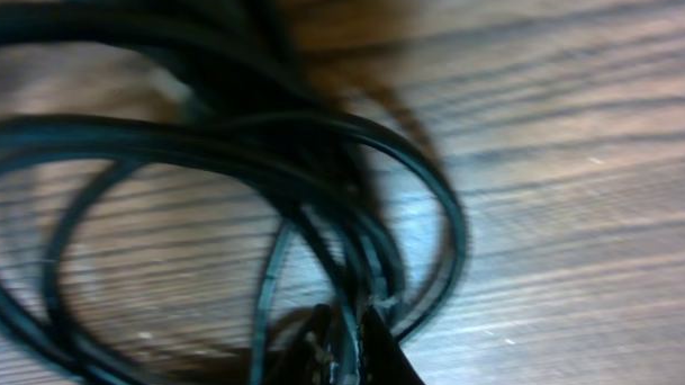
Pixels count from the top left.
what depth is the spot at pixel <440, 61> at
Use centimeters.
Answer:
8.2 cm
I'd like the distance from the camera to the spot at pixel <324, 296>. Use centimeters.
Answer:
11.7 cm
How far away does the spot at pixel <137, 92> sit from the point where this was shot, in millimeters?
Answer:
86 mm
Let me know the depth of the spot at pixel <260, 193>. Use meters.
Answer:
0.097 m
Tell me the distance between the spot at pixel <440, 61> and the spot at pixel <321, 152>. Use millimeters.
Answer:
35 mm
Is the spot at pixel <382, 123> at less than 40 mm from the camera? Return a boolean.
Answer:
false
